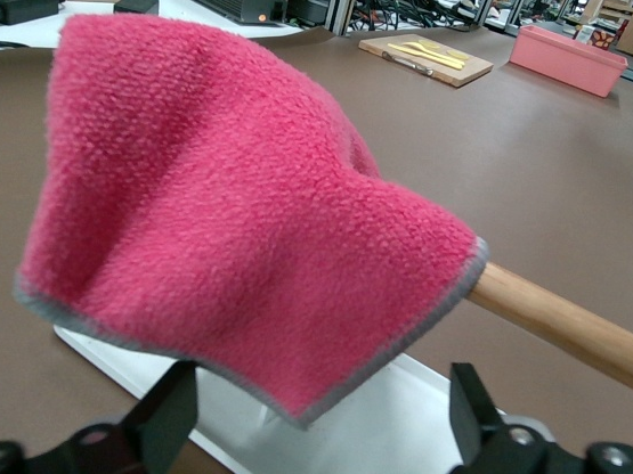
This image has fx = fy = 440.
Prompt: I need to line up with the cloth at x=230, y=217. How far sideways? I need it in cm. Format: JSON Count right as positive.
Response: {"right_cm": -2.4}

